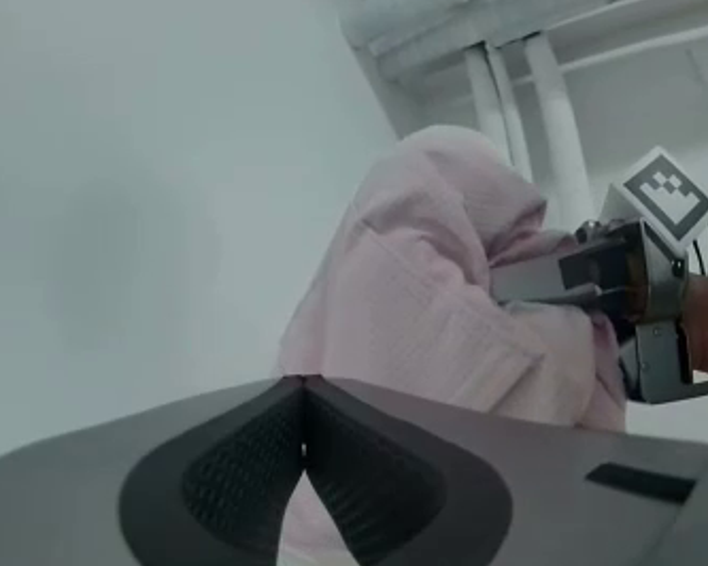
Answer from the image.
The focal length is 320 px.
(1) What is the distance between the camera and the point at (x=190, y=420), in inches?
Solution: 3.1 inches
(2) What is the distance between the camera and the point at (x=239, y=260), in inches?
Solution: 21.4 inches
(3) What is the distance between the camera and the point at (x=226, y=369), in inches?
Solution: 20.5 inches
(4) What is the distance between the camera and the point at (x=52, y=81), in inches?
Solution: 10.5 inches
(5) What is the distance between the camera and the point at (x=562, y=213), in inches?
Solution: 32.5 inches
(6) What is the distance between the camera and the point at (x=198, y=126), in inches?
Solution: 18.3 inches
